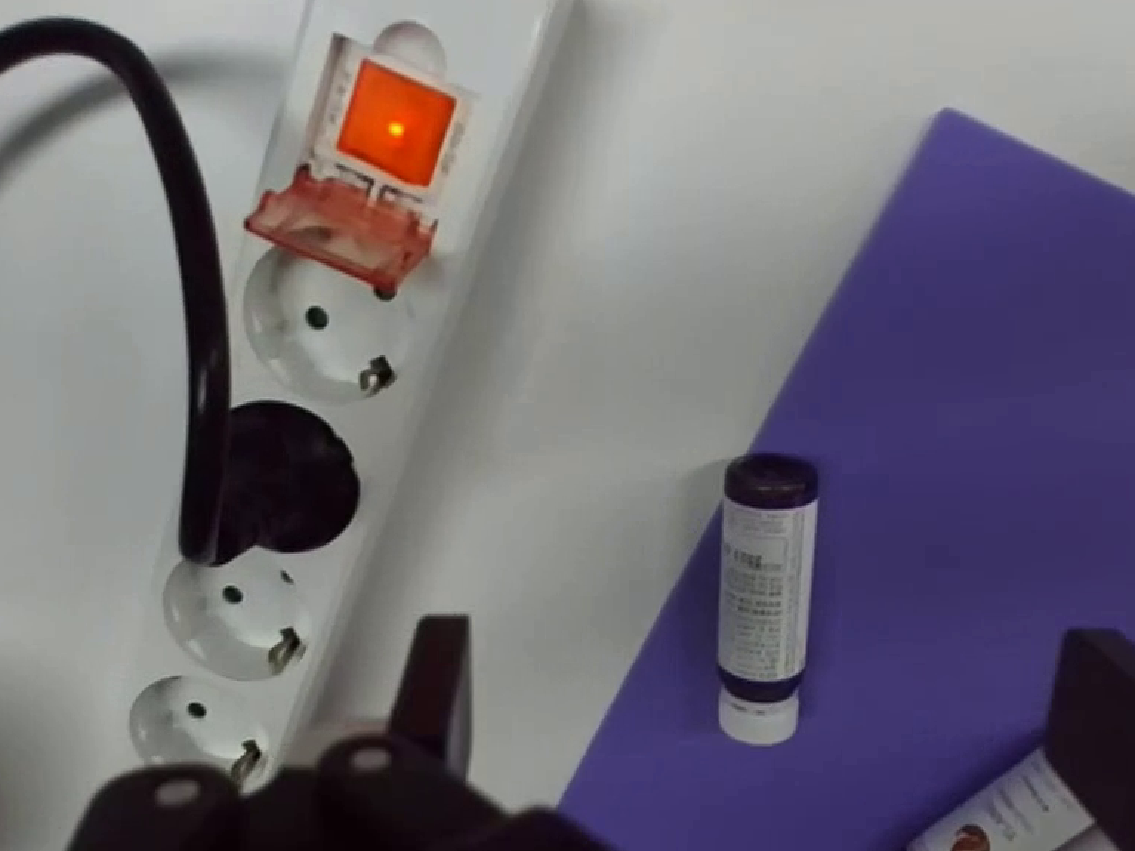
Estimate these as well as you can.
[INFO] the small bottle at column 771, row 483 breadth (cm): 2.3
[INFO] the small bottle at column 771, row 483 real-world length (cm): 8.1
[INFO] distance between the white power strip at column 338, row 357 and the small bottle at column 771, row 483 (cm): 11.2
